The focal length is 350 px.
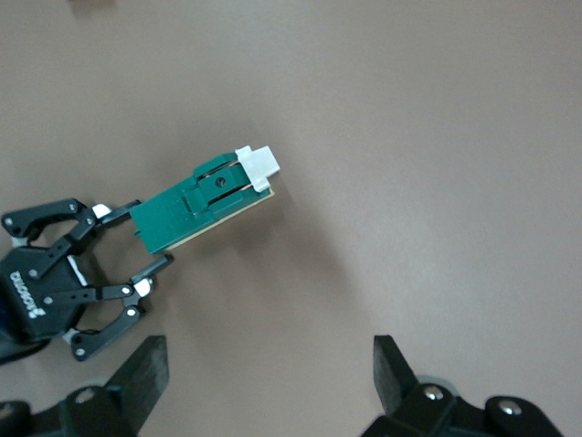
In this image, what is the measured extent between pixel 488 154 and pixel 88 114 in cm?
37.6

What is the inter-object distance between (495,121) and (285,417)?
0.33 m

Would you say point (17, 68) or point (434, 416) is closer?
point (434, 416)

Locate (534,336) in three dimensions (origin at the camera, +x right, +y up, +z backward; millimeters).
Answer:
(209, -102, -299)

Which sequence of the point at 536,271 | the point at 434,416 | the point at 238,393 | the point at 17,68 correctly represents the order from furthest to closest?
the point at 17,68 > the point at 238,393 > the point at 536,271 > the point at 434,416

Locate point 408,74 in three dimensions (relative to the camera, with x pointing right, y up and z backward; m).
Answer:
(0.104, 0.127, -0.312)

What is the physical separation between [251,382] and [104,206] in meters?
0.21

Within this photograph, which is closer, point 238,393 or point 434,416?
point 434,416

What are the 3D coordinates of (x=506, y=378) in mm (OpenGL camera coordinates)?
(187, -139, -302)

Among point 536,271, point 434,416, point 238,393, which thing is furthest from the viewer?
point 238,393

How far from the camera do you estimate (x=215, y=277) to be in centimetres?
33.1

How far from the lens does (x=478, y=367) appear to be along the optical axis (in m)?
0.30

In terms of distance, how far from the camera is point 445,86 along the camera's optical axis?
0.31 m

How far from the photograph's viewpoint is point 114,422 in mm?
86

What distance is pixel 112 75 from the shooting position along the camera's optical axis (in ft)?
1.13

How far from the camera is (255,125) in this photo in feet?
1.07

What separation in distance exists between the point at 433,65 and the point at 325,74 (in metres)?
0.10

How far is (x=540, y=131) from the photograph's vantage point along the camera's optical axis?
0.30m

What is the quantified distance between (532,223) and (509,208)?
0.074 ft

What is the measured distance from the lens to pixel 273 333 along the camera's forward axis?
32.5cm

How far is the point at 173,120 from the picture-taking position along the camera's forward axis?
0.34m

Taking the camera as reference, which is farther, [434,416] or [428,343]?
[428,343]

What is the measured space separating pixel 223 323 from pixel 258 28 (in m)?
0.28
